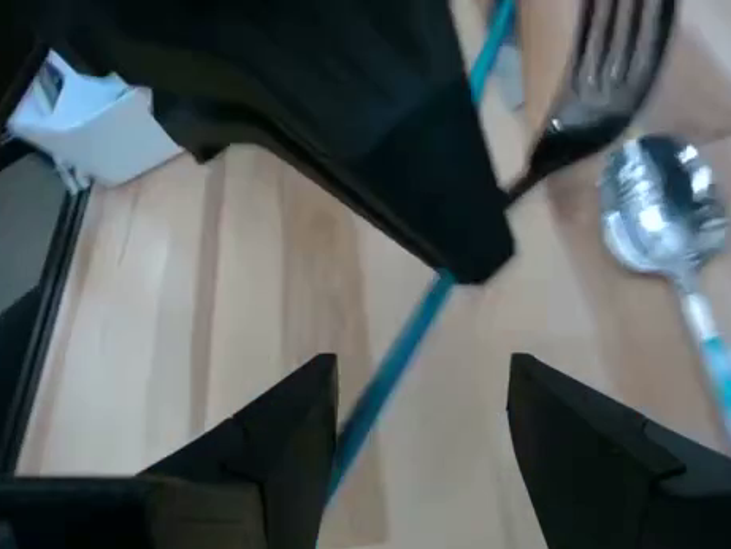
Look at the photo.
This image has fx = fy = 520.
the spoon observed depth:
171 millimeters
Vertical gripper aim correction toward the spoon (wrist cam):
up
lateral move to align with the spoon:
84 millimeters right
